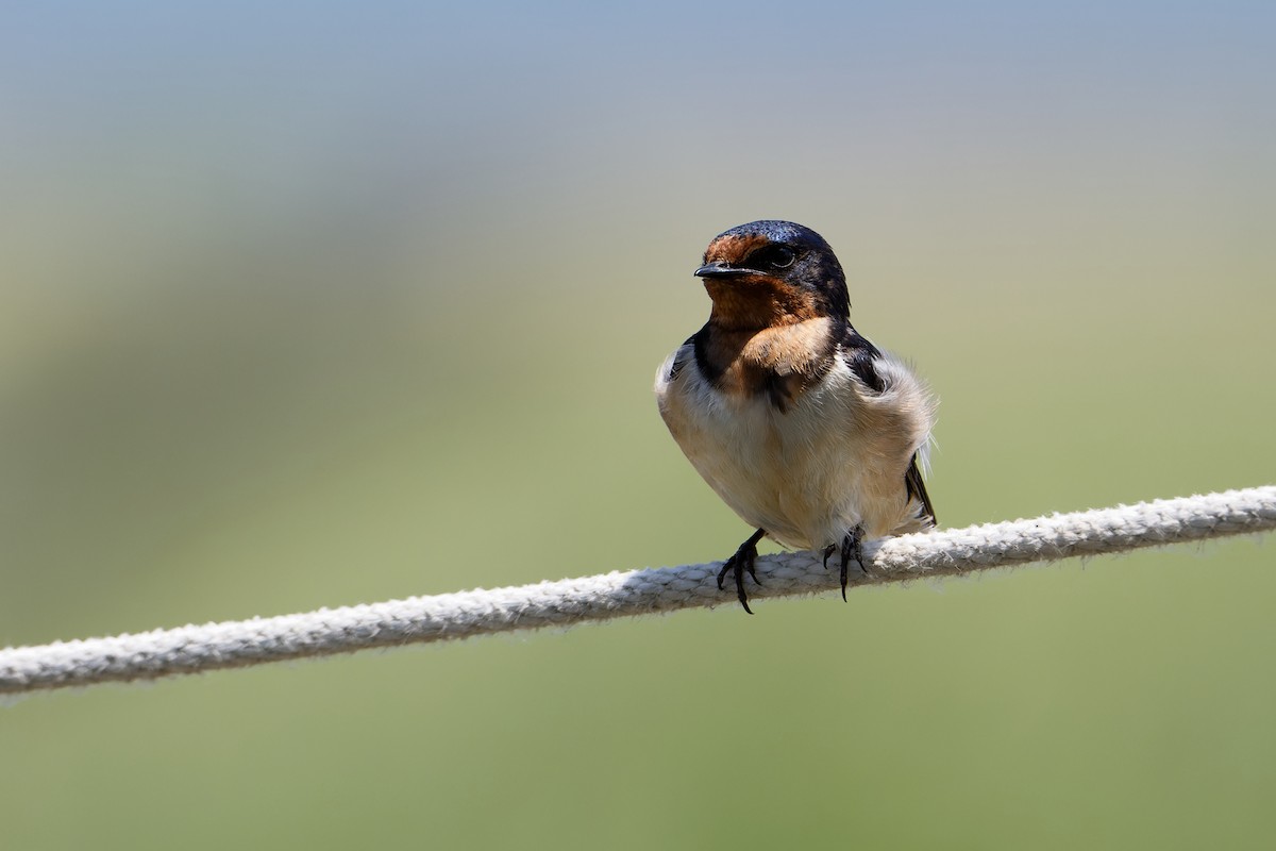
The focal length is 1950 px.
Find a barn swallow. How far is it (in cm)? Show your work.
Pixel: (793, 404)
Edges: (733, 229), (862, 569)
Size in pixels = √((862 − 733)² + (569 − 229)²) = 364 px
Actual size ≈ 6.8 cm
Depth = focal length × actual size / size in pixels = 1950 × 6.8 / 364 = 36.4 cm
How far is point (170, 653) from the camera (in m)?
0.293
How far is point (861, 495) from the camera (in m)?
0.364
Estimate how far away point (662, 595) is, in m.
0.315
